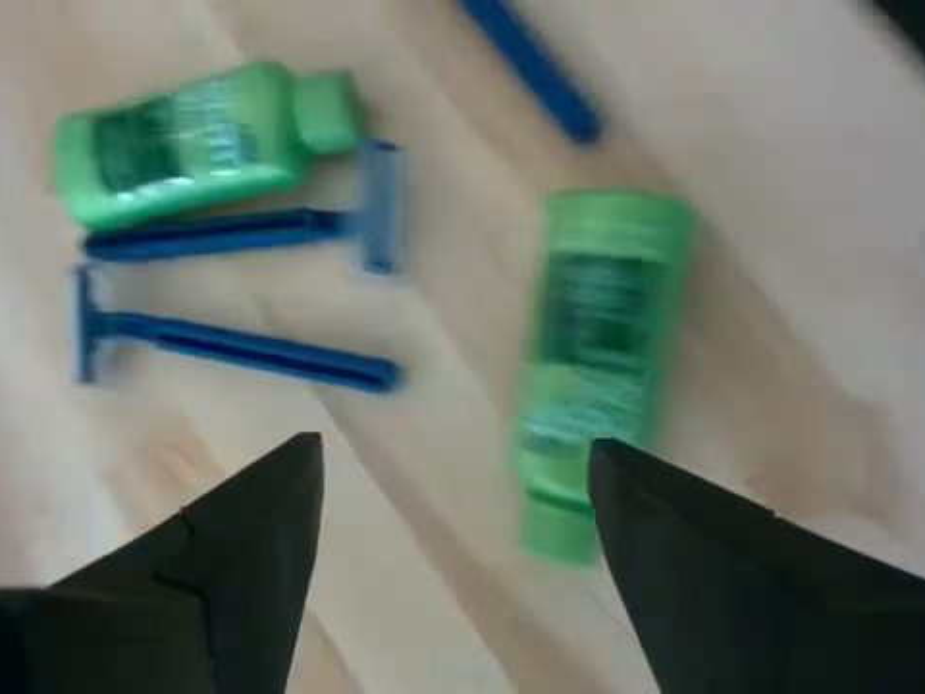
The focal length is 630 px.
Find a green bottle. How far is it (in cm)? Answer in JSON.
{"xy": [592, 367], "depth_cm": 18.0}
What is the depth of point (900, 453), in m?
0.182
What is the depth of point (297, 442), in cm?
10.2
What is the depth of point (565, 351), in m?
0.183
